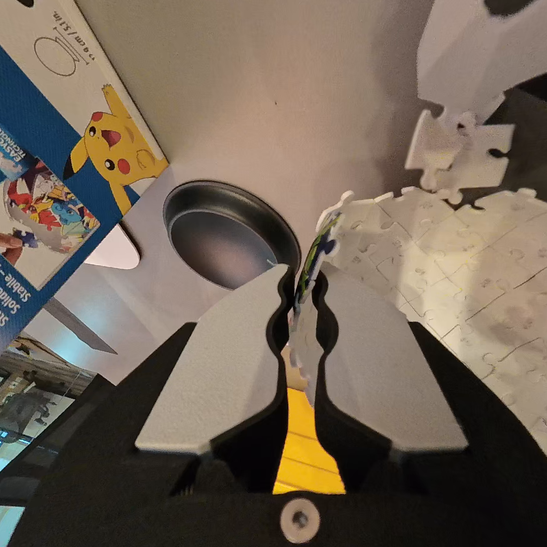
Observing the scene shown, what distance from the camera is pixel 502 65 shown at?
0.05 metres

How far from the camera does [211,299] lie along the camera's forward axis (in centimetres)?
28.3

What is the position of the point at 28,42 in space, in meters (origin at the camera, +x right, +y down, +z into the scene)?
(-0.081, -0.076, 0.123)

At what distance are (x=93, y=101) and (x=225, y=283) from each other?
123mm

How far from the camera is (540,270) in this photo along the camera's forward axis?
0.12 metres

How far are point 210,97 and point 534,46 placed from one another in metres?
0.13

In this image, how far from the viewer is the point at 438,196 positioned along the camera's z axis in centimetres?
13.2

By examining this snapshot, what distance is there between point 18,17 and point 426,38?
0.13 metres

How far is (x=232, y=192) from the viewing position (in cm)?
17.8

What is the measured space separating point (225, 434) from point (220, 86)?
0.438ft

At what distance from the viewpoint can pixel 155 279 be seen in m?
0.29

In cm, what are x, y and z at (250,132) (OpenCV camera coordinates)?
(-0.9, -6.2, 15.3)

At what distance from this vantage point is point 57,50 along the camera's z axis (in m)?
0.13

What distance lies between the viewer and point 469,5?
42 millimetres

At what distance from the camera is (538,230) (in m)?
0.12

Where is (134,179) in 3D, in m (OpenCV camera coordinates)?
(-0.063, -0.042, 0.162)

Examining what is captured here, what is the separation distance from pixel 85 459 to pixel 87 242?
100 mm
